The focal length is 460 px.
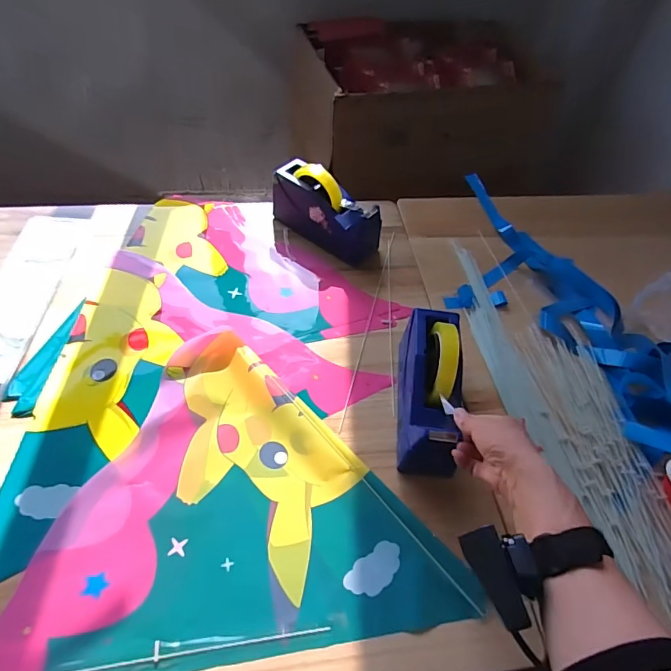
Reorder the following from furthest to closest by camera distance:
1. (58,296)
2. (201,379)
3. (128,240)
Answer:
(128,240) → (58,296) → (201,379)

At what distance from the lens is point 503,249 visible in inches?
33.38

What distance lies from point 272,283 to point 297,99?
0.660 meters

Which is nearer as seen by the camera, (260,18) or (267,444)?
(267,444)

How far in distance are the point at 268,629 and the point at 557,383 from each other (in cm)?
50.2

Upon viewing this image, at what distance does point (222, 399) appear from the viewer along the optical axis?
2.025 ft

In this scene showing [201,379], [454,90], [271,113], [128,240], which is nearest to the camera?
[201,379]

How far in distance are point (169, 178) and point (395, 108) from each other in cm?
96.1

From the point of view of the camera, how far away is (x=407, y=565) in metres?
0.510

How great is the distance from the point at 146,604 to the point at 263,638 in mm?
129

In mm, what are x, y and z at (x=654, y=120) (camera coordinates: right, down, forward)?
(842, -568, 1202)

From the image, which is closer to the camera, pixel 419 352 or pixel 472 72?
pixel 419 352

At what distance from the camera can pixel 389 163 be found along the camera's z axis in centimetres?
110.5

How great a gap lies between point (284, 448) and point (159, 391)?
0.189 meters

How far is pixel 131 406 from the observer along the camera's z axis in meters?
0.609

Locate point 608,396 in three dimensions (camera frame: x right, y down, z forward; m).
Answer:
(0.395, 0.088, 0.660)

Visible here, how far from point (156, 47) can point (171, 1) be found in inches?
5.25

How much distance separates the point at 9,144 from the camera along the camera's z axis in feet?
4.699

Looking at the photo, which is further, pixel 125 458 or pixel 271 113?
pixel 271 113

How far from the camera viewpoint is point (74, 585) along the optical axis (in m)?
0.480

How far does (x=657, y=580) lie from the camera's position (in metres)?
0.516

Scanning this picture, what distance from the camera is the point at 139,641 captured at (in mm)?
461

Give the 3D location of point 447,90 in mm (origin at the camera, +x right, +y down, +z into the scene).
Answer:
(258, -562, 1047)
